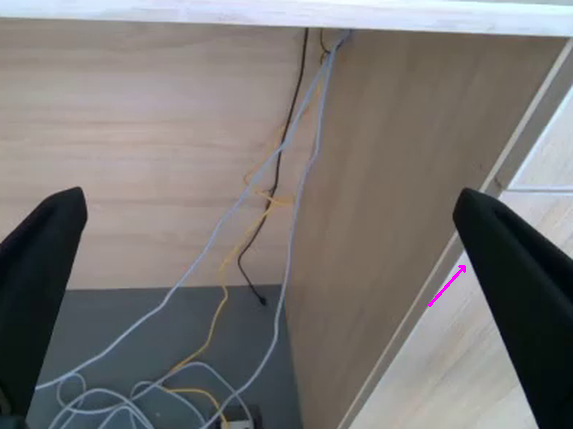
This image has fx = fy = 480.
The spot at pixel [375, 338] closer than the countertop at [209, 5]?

no

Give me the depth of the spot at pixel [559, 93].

36.7cm

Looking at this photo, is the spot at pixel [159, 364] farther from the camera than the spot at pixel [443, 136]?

yes

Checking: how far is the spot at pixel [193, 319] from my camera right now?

111.4cm

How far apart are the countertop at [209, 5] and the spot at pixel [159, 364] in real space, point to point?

92.7cm

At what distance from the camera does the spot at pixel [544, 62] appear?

36.2cm

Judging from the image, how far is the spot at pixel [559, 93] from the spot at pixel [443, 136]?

12.5cm

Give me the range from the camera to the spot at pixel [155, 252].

107.8cm

